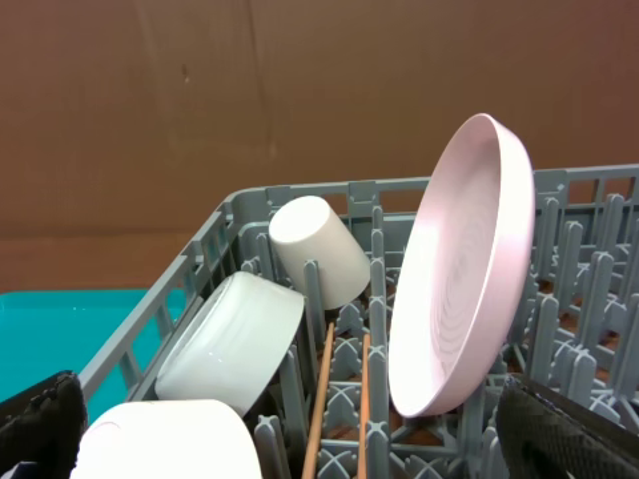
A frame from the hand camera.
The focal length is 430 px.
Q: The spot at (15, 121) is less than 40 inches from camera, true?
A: yes
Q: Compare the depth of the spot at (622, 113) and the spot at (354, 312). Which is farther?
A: spot at (622, 113)
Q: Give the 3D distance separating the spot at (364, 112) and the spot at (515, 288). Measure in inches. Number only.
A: 17.1
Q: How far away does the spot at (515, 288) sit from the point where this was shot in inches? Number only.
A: 7.0
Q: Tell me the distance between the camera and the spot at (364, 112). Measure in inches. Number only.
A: 22.5
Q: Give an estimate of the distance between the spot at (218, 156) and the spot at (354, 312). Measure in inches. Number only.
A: 13.6
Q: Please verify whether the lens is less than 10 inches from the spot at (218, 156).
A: no
